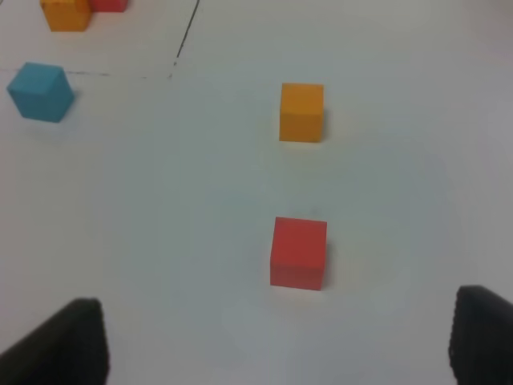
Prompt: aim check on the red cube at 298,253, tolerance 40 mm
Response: Nope

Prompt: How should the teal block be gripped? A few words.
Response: Squarely, by two opposite sides

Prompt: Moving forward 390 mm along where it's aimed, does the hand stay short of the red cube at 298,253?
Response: Nope

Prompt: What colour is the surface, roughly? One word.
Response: Grey

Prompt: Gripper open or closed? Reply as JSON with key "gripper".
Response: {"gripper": "open"}

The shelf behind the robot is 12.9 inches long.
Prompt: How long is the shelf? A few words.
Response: 12.9 inches

